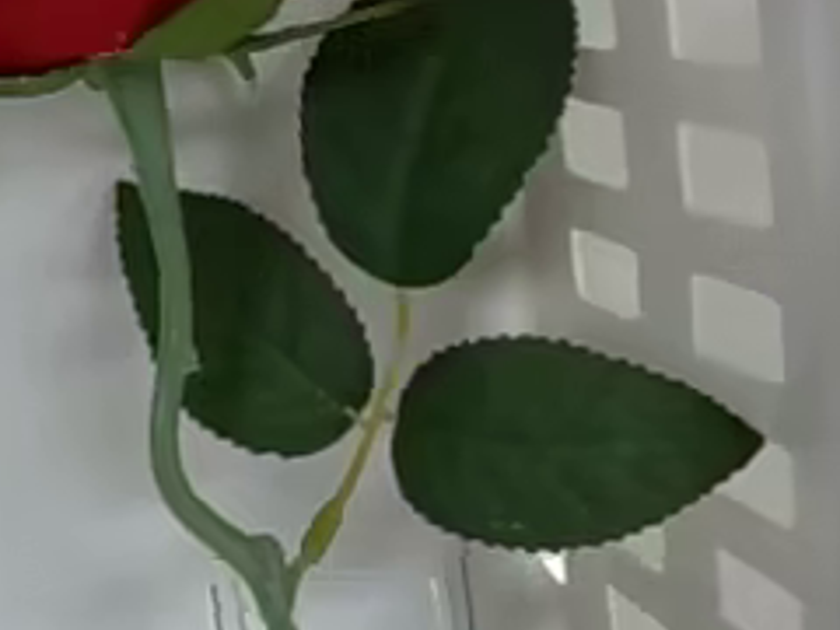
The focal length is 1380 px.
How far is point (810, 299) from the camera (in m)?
0.21
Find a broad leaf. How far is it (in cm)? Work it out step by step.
Pixel: (516, 439)
Edge pixels: (399, 411), (712, 489)
Size in the image = sqrt((712 - 399)^2 + (489 - 411)^2) = 323 px
Physical size: about 5.1 cm
Distance from the camera = focal length * physical size / size in the image = 1380 * 5.1 / 323 = 21.8 cm
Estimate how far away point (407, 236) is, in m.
0.23
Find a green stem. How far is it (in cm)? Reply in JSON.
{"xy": [141, 106], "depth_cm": 20.2}
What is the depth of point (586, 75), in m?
0.25
